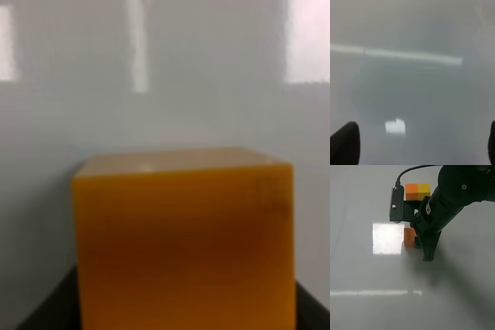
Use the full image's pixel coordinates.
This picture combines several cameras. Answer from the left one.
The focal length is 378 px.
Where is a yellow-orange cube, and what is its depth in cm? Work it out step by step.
Position in the image: (182, 254)
Endpoints: (78, 258), (292, 254)
Apparent size = sqrt((292 - 78)^2 + (258 - 254)^2) = 214 px
True size: about 4.9 cm
Depth = focal length * true size / apparent size = 378 * 4.9 / 214 = 8.7 cm
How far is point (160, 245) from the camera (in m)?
0.085
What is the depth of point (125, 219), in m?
0.084
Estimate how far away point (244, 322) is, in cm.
8.7
